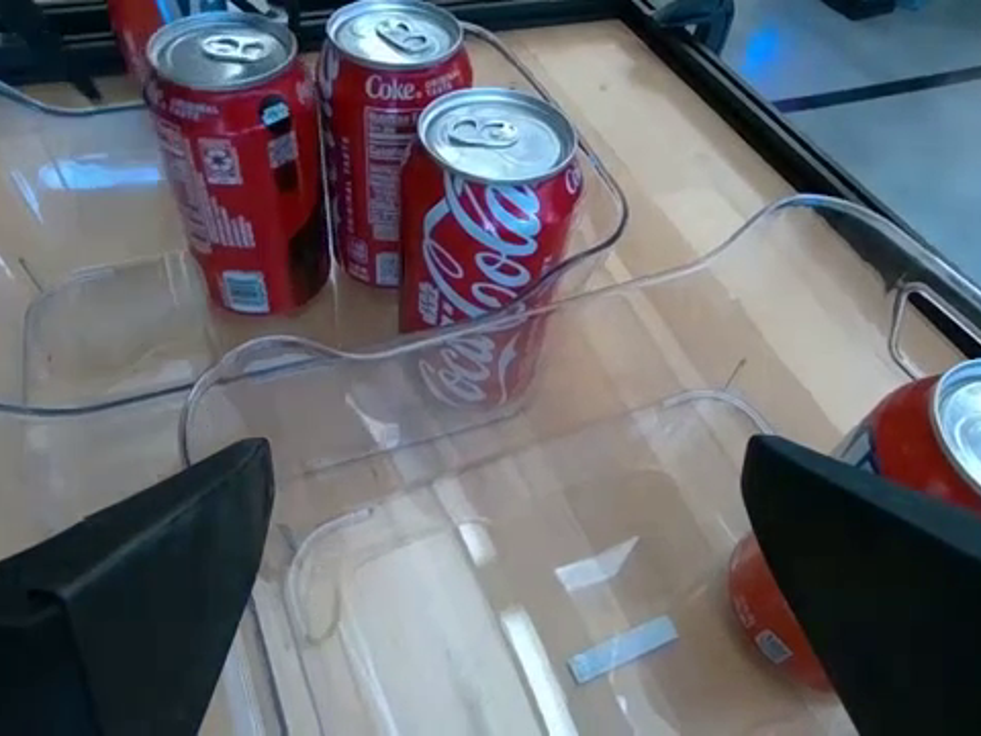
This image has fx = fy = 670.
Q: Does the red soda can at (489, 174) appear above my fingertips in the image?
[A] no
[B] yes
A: [B]
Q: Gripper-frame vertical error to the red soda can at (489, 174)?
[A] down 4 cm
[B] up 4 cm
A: [B]
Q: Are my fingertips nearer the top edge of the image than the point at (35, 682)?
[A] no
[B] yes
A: [B]
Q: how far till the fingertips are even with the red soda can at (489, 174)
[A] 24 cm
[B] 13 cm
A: [B]
